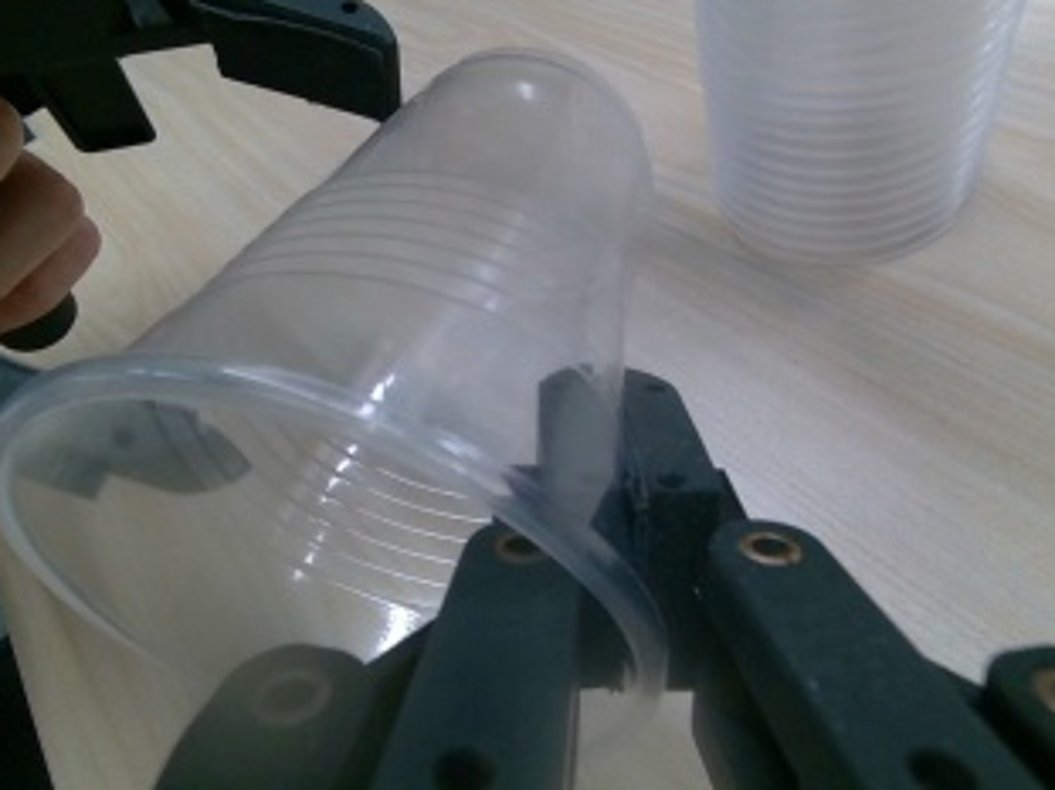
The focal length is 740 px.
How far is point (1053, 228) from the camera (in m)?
0.183
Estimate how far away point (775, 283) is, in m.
0.197
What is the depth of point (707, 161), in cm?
23.3
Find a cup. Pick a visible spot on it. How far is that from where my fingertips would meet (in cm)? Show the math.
Where the fingertips would meet: pixel (593, 425), depth ~ 11.2 cm
Cup: pixel (853, 62), depth ~ 15.2 cm
Ahead = object depth - fingertip depth = 15.2 - 11.2 = 4.0 cm
Right of the fingertips ~ 5.7 cm
Down from the fingertips ~ -7.3 cm
Straight-line distance = sqrt(ahead**2 + right**2 + down**2) = sqrt(4.0**2 + 5.7**2 + (-7.3)**2) = 10.1 cm
